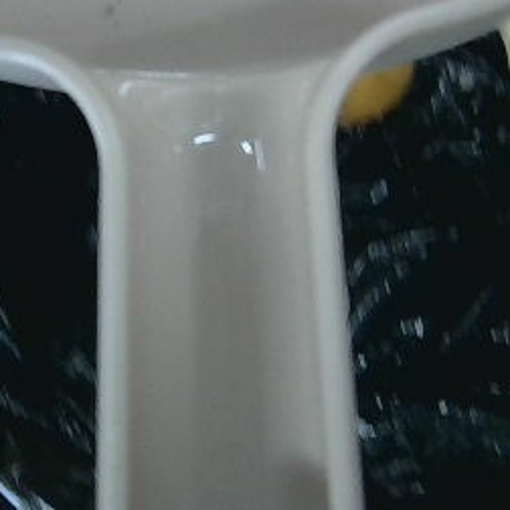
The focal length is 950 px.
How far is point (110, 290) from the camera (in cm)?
13.3
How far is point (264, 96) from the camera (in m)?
0.145
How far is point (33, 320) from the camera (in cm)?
32.1
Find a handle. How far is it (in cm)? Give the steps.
Location: (231, 508)
Edges: (100, 410), (352, 400)
Span in the image = sqrt((352 - 100)^2 + (410 - 400)^2) = 252 px
Real span ≈ 3.4 cm
Distance from the camera = focal length * real span / span in the image = 950 * 3.4 / 252 = 12.8 cm
